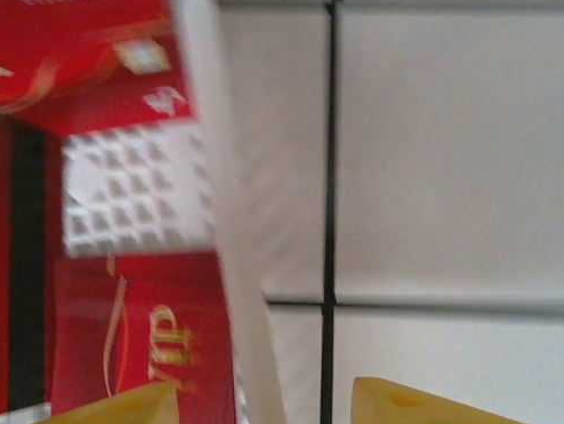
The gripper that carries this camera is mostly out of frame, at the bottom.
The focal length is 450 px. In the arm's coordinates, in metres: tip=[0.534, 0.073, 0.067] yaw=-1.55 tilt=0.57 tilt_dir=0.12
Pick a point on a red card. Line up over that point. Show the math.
Red card: pixel (144, 348)
Where the gripper would land: (270, 363)
Offset right in the picture ≈ -0.040 m
Offset up in the picture ≈ 0.005 m
Picture right, in the arm's axes = (cos(yaw), sin(yaw)) = (cos(-1.55), sin(-1.55)) = (0.021, -1.000)
Picture up, in the arm's axes = (-sin(yaw), cos(yaw)) = (1.000, 0.021)
Move = offset right · picture right + offset up · picture up = -0.040 · (0.021, -1.000) + 0.005 · (1.000, 0.021) = (0.004, 0.040) m
Target = tip + move = (0.534, 0.073) + (0.004, 0.040) = (0.538, 0.113) m
Length of the move = √(0.004² + 0.040²) = 0.040 m
Lined up before the move (within 0.02 m)? 0.040 ≥ 0.02, so no
